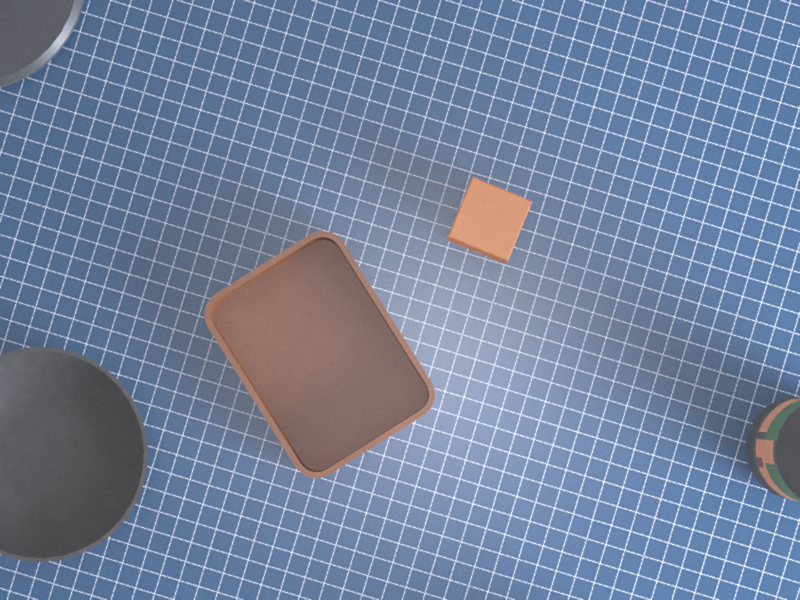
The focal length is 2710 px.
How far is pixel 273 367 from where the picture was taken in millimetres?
1995

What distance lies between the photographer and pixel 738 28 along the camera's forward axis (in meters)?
2.011

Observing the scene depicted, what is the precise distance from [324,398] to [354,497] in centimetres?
7.6

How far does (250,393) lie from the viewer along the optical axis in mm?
1957

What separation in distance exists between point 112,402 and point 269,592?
181 millimetres

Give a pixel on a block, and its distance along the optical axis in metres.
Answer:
(489,220), 1.957 metres

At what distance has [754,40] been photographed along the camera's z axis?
2.010 meters

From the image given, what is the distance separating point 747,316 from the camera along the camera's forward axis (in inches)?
78.85

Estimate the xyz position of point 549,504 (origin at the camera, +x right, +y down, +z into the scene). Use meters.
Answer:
(0.110, 0.151, 1.996)

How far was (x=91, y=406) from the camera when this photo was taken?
78.29 inches

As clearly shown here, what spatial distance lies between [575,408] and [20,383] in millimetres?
408

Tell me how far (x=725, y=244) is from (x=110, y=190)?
1.496 feet

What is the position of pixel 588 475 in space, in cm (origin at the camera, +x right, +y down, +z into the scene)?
(13.9, 12.9, 199.7)

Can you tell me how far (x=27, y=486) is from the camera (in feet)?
6.526

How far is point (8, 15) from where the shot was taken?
6.522ft
